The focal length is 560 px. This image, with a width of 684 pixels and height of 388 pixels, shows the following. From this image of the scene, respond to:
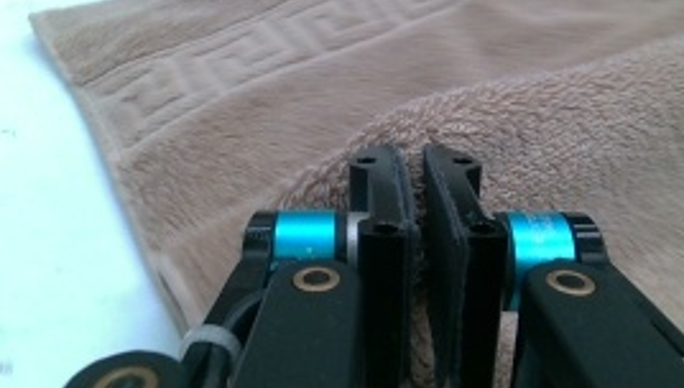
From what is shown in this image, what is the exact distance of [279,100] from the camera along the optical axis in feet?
0.762

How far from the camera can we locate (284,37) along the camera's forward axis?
0.256 m

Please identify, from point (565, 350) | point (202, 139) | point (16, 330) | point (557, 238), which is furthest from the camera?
point (202, 139)

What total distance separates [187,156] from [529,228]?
6.15 inches

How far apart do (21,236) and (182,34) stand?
0.115 m

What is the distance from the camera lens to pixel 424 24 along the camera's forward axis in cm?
26.3

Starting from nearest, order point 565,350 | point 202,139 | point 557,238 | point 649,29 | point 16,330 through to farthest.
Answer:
point 565,350 → point 557,238 → point 16,330 → point 202,139 → point 649,29

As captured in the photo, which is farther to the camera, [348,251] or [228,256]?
[228,256]

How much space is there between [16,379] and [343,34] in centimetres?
18.5

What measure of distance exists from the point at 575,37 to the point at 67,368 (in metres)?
0.248

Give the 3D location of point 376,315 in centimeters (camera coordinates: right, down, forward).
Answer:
(0.5, 1.9, 8.7)

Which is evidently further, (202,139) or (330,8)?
(330,8)

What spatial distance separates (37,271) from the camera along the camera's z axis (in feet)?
0.611

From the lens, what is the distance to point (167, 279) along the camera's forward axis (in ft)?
0.606

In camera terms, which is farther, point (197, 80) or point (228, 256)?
point (197, 80)

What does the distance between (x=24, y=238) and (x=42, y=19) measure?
126 mm

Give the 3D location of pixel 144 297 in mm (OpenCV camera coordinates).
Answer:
(-63, 33, 181)

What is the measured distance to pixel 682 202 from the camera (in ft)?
0.642

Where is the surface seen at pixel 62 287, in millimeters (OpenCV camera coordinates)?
(-91, 30, 183)

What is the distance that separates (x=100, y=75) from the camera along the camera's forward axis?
9.46 inches

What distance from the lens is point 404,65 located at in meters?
0.246

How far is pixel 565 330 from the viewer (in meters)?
0.065

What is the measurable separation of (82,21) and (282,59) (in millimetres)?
100
